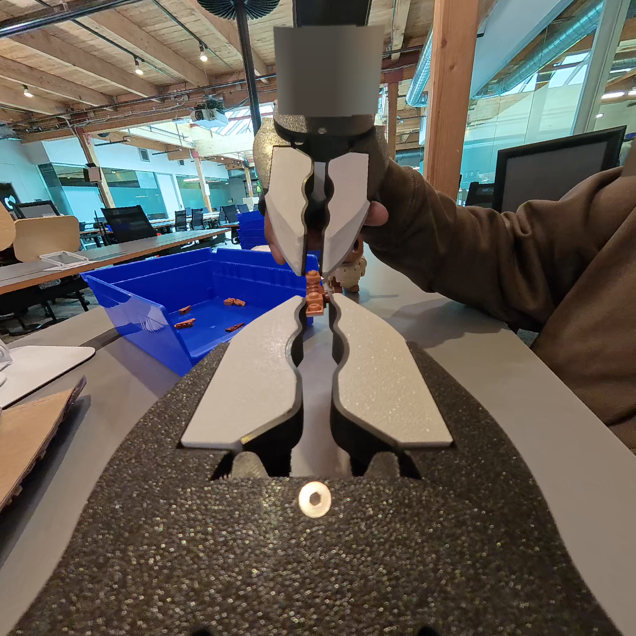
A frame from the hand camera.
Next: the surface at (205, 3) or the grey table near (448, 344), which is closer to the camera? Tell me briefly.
The grey table near (448, 344) is closer.
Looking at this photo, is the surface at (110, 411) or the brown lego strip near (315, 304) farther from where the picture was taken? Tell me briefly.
Looks like the surface at (110, 411).
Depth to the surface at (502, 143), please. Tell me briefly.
About 3606 mm from the camera.
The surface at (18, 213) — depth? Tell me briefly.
It's roughly 1914 mm from the lens.
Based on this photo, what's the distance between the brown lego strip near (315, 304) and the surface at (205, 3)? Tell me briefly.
1931 mm
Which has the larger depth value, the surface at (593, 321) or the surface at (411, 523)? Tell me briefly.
That's the surface at (593, 321).
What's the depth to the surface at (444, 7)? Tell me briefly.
Depth: 1262 mm.
